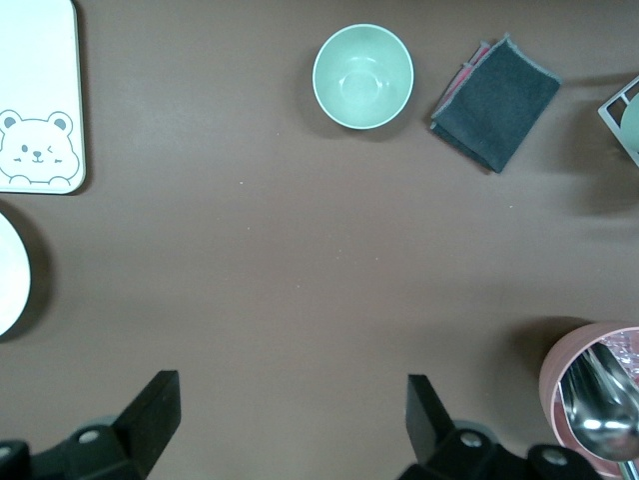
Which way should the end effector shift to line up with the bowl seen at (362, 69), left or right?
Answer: Right
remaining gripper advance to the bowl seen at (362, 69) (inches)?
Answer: ~14.0 in
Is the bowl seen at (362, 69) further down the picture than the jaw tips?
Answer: No
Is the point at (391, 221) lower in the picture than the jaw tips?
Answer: No
